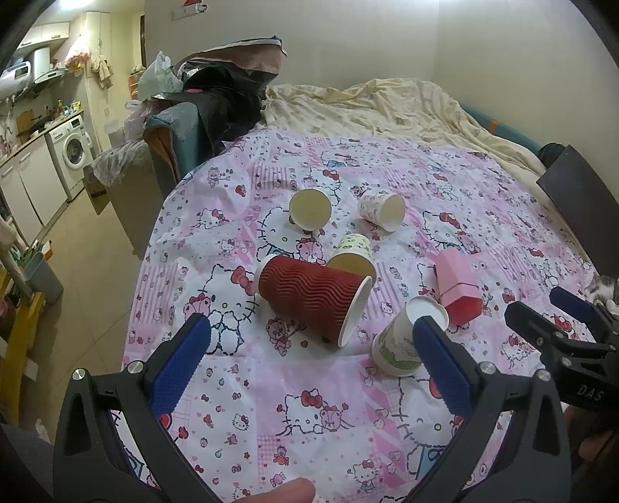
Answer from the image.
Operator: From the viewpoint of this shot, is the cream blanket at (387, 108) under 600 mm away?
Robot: No
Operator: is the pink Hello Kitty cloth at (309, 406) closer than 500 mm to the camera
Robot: Yes
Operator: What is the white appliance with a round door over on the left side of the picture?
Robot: It is a front-loading washing machine.
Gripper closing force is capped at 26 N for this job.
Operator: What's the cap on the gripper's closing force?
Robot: The closing force is capped at 26 N.
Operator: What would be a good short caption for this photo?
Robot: Gripper above scattered cups
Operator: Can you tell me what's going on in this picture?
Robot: A gripper is held over a cartoon-print cloth with several cups scattered on it, in a room that opens onto a kitchen area.
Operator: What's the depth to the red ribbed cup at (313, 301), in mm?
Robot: 244 mm
